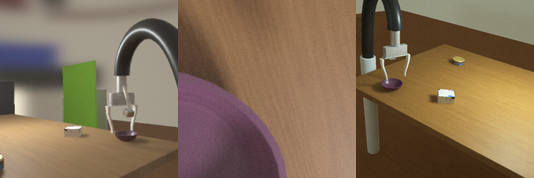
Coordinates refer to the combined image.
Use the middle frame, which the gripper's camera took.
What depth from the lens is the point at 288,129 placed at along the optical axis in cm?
12.8

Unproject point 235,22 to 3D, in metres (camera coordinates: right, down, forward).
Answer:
(-0.014, -0.029, 0.110)

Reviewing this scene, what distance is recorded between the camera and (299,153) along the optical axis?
13.3cm

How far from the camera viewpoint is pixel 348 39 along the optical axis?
114 mm

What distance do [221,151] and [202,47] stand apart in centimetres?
5.3

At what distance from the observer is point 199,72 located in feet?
0.382

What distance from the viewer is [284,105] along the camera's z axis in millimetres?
123

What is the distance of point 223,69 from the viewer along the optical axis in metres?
0.116

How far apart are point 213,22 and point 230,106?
0.124ft

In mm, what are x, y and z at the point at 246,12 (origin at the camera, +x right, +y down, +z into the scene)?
(-9, -33, 108)

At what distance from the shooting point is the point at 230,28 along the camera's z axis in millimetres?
110

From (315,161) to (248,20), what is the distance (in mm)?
81

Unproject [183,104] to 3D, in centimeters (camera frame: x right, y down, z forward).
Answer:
(-3.9, 0.7, 11.7)

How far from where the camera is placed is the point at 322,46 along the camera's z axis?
0.114 metres

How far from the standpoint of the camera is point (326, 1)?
0.355 ft
